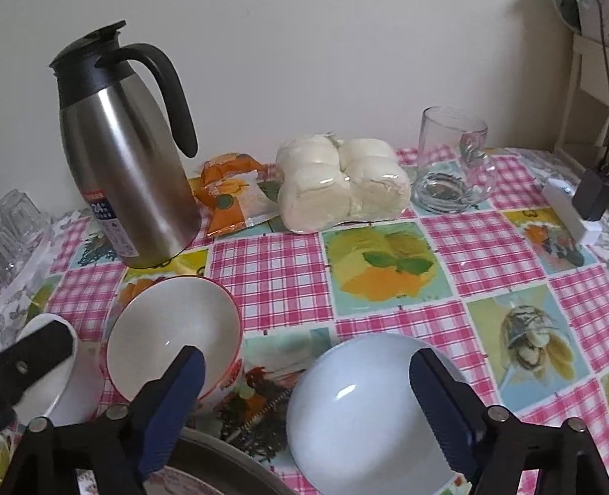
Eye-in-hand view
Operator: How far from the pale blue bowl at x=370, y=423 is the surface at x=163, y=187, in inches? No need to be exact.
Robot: 12 inches
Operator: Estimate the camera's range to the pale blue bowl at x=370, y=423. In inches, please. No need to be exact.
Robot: 7 inches
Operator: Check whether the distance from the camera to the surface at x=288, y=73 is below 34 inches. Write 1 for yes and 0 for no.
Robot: 1
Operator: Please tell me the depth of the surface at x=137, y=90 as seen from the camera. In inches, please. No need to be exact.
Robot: 10 inches
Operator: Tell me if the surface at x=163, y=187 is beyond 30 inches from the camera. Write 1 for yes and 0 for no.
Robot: 0
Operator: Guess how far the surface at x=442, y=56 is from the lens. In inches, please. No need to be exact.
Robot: 15 inches
